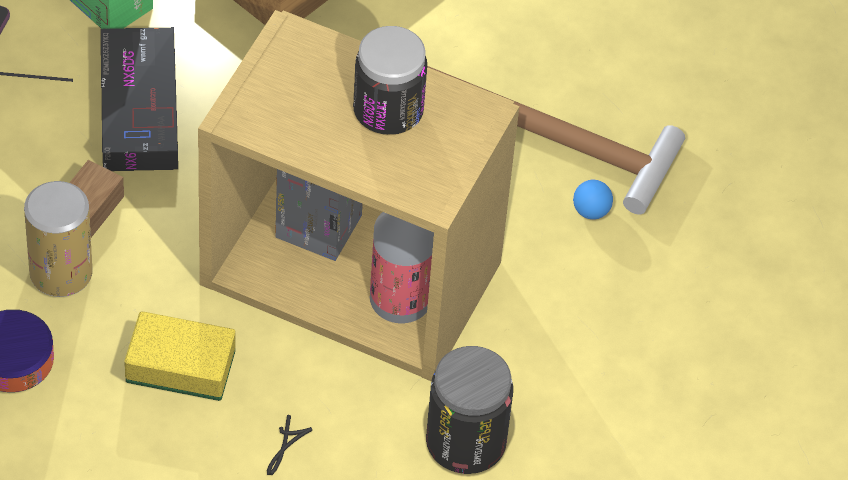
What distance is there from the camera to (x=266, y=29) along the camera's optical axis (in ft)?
10.912

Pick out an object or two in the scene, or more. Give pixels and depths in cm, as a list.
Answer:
- jar [390, 80]: 318.3 cm

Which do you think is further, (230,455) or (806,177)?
(806,177)

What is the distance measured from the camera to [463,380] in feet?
10.709

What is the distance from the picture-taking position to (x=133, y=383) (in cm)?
338.6

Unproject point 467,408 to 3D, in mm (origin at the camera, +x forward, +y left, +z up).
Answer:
(3247, -43, -166)

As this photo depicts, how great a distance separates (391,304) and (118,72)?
0.428 meters

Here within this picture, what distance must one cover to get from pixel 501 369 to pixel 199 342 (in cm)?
32.4

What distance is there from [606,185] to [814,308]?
10.13 inches

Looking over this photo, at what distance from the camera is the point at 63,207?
132.48 inches

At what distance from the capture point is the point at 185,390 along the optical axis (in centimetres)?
337.7

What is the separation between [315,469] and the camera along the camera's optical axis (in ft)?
10.955

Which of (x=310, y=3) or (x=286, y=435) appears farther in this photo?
(x=310, y=3)

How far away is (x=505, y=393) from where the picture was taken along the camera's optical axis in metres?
3.259

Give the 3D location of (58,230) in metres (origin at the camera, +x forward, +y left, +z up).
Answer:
(3.351, 0.372, 0.010)

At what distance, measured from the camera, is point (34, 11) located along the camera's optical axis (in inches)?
144.58

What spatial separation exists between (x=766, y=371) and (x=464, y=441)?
356mm
